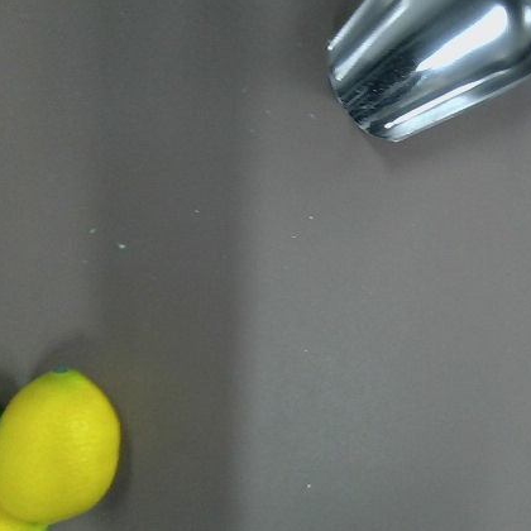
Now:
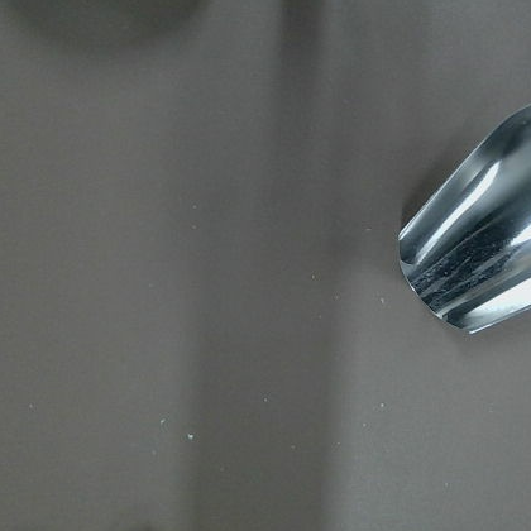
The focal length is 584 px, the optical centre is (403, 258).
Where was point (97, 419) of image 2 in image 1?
[25, 228]
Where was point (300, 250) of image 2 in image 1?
[229, 63]
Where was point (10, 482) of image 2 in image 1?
out of view
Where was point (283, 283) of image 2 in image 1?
[213, 96]
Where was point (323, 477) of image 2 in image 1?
[253, 286]
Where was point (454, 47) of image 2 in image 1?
out of view
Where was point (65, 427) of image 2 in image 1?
out of view
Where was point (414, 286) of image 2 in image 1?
[342, 99]
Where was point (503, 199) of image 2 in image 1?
[429, 9]
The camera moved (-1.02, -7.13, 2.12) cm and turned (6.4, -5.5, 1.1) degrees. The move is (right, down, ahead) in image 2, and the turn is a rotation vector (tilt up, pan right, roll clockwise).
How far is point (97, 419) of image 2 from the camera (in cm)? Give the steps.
Match in image 1: (25, 228)
Lens distortion: small
With the camera's turn undone = (25, 228) rotated by (-6.4, 5.5, -1.1) degrees = (100, 300)
Parallax in y = 300 - 419 = -119 px
Pixels from centre = 300 - 258 = 42 px
Depth = (focal length * move down - pixels from centre * move ahead) / parallax = (584 * (-7.13) - 42 * 2.12) / (-119) = (-4163.92 - 89.04) / (-119) = -4252.96 / (-119) = 35.7 cm
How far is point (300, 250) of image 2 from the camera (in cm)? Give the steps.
Match in image 1: (229, 63)
Lens distortion: small
With the camera's turn undone = (229, 63) rotated by (-6.4, 5.5, -1.1) degrees = (290, 139)
Parallax in y = 139 - 250 = -111 px
Pixels from centre = 139 - 258 = -119 px
Depth = (focal length * move down - pixels from centre * move ahead) / parallax = (584 * (-7.13) - (-119) * 2.12) / (-111) = (-4163.92 - (-252.28)) / (-111) = -3911.64 / (-111) = 35.2 cm
